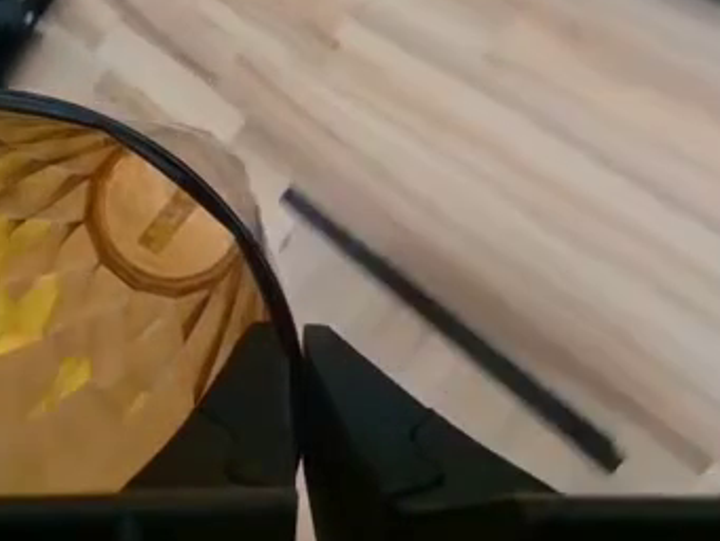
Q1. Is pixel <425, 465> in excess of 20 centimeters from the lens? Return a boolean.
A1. false

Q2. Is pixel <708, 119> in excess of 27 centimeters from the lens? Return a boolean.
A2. true

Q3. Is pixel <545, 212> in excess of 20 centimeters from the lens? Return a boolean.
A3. true

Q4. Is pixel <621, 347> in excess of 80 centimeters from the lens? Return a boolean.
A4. false

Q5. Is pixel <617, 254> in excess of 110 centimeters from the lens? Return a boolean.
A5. false

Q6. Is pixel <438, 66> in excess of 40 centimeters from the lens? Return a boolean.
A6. true

